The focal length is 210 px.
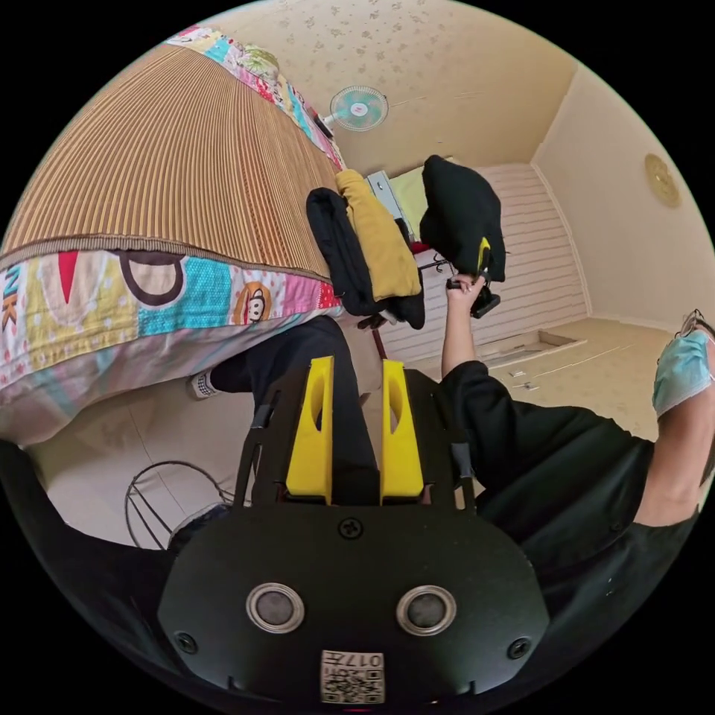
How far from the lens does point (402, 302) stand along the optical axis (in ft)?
2.328

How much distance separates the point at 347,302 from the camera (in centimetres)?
56.9
